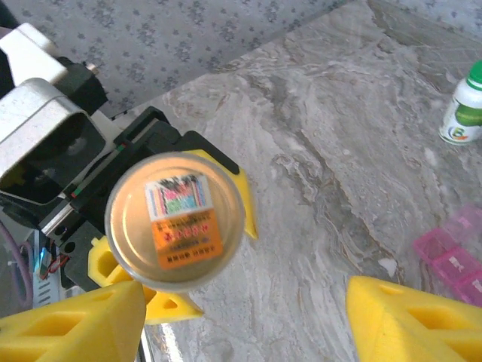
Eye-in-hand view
**Question:** Which way should I slide the picture under the crop box to centre the pink case near column 456, row 256, left or right?
**Answer:** left

**Question:** If this photo were flipped top to bottom, which half would the part of the pink case near column 456, row 256 appear in, left or right?
**Answer:** right

**Question:** To slide the white bottle near column 465, row 112 toward the centre of the photo, which side of it should I push, right or left?
**Answer:** right

